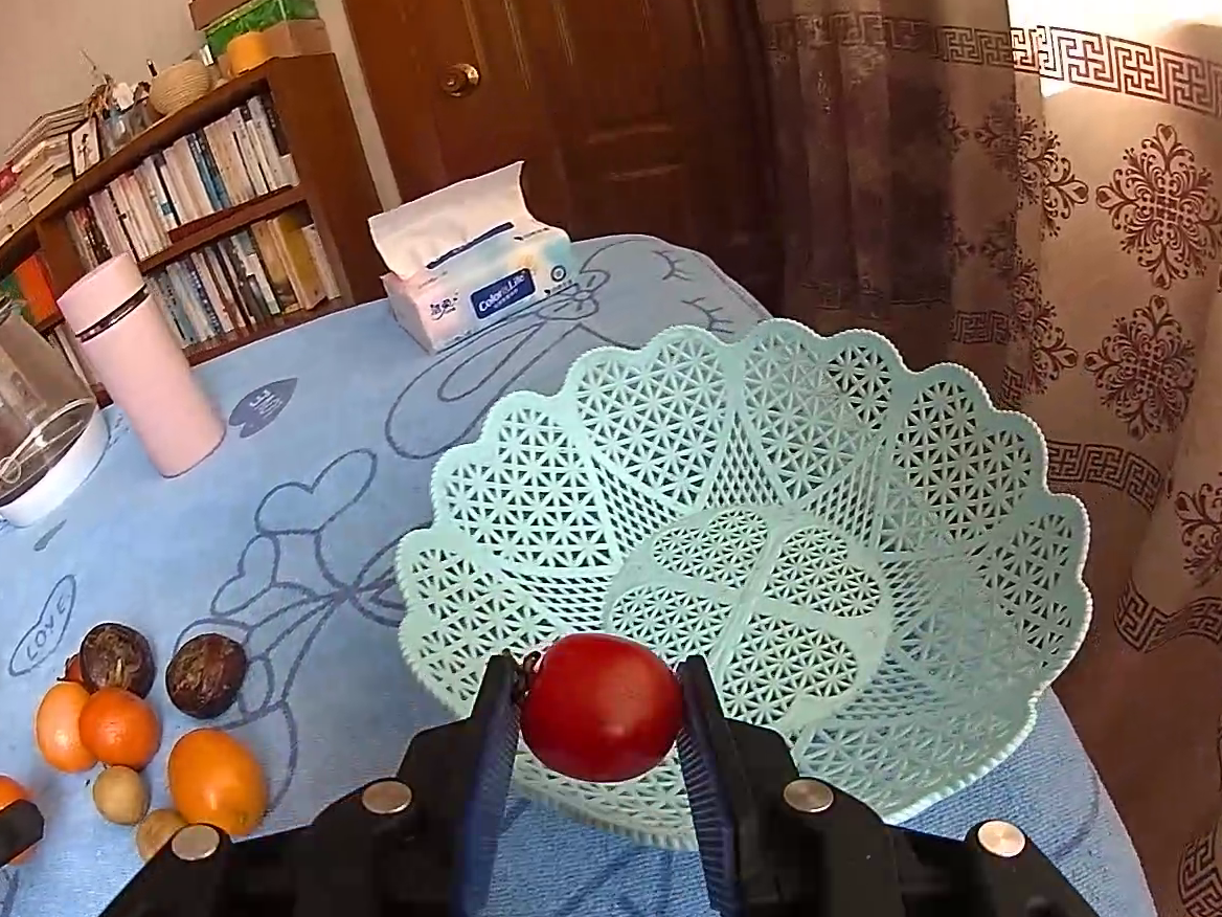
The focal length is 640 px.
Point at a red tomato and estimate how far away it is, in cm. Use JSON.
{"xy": [601, 710], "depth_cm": 10.2}
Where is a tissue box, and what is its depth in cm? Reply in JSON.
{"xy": [496, 275], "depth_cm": 42.2}
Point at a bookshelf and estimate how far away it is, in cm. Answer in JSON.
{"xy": [304, 87], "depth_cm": 91.9}
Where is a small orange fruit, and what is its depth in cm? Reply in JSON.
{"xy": [118, 724], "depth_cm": 20.1}
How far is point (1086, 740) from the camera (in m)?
0.46
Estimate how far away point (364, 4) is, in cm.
92.1
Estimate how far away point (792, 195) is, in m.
0.89
